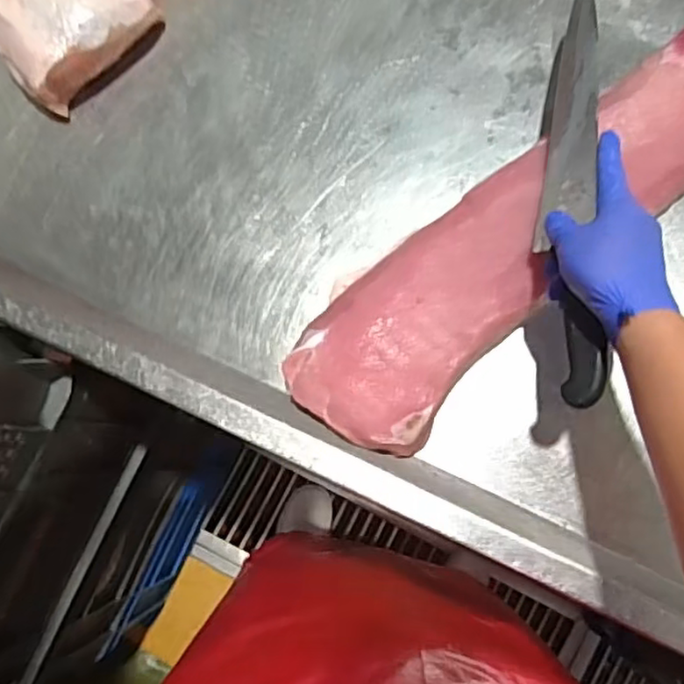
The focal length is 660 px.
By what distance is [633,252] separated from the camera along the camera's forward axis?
44.3 centimetres

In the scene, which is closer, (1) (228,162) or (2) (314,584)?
(1) (228,162)

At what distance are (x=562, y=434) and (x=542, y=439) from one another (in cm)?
1.8

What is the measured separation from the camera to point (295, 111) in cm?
64.3

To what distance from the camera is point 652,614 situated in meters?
0.493

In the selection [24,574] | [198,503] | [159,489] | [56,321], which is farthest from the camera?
[198,503]

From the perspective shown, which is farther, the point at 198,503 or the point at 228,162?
the point at 198,503

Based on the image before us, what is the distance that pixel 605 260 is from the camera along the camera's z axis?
1.418 feet

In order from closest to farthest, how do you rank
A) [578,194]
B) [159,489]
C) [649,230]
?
1. [649,230]
2. [578,194]
3. [159,489]

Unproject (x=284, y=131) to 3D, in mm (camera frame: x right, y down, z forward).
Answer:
(-49, -190, 639)

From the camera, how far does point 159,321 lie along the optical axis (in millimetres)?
611

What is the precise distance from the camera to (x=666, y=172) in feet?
1.796

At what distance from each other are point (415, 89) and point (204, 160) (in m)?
0.203

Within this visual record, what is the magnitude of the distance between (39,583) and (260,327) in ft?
1.603

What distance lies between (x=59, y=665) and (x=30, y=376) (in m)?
0.522

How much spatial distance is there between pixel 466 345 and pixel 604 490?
180 millimetres

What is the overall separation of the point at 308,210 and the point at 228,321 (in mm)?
122

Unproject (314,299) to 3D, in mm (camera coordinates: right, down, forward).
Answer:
(-22, -35, 599)

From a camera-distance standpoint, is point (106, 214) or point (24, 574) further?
point (24, 574)

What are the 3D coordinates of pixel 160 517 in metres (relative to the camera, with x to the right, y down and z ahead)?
(-0.296, 0.295, 1.119)

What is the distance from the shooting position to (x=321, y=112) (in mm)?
641

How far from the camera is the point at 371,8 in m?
0.655

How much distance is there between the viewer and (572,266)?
17.47 inches
